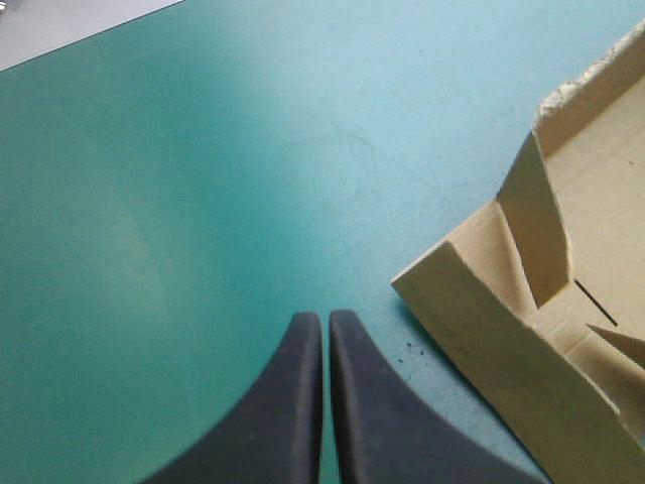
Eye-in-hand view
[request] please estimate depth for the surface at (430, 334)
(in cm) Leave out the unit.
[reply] 37.0
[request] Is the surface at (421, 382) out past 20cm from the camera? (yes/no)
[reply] Yes
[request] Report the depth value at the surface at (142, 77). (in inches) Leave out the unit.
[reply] 20.0
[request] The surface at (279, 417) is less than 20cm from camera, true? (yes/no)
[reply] Yes
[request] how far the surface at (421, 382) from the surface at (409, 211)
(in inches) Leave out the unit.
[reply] 5.3
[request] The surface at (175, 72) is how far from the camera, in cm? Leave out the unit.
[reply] 50.6
